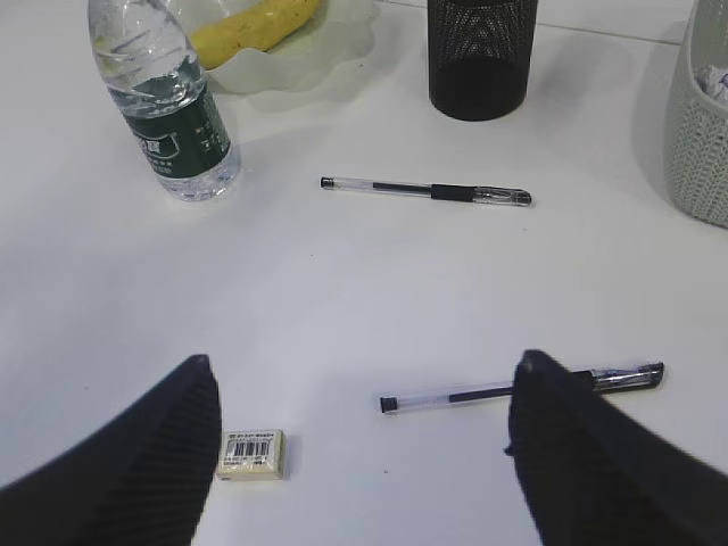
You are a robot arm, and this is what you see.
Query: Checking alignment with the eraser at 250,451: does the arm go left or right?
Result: Left.
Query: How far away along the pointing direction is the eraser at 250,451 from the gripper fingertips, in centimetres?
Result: 12.0 centimetres.
